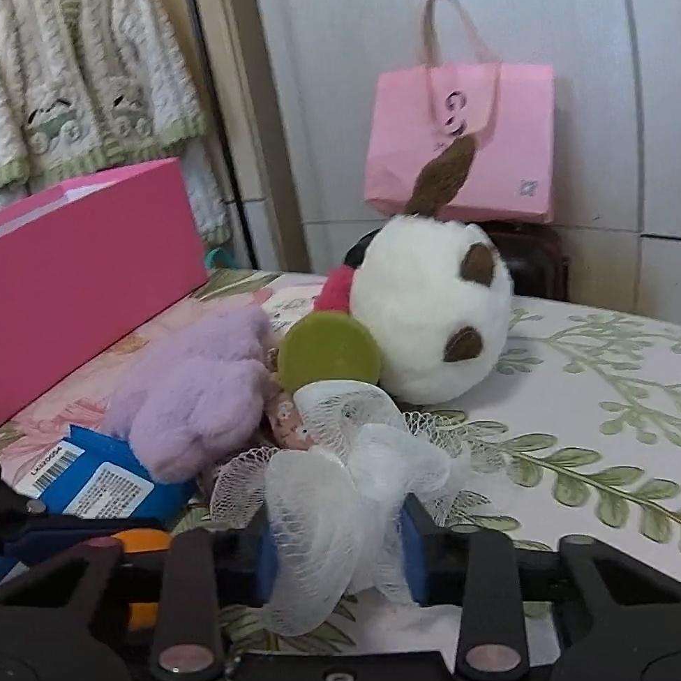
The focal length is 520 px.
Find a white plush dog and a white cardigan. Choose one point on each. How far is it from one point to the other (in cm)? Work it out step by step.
White plush dog: pixel (432, 285), depth ~ 20.4 cm
White cardigan: pixel (76, 68), depth ~ 86.1 cm
Offset across the image ~ 89.1 cm
Depth offset = 86.1 - 20.4 = 65.7 cm
Straight-line distance = sqrt(offset across the image**2 + depth offset**2) = sqrt(89.1**2 + 65.7**2) = 110.7 cm
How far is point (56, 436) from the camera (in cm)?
27.0
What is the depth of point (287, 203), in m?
1.297
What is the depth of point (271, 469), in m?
0.140
